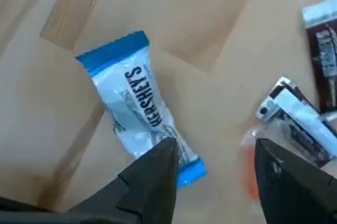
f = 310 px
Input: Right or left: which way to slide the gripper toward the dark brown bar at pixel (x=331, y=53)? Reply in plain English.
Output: The dark brown bar at pixel (x=331, y=53) is positioned to the gripper's right.
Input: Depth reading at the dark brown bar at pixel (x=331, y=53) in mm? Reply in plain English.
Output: Relative to the camera, the dark brown bar at pixel (x=331, y=53) sits at a depth of 193 millimetres.
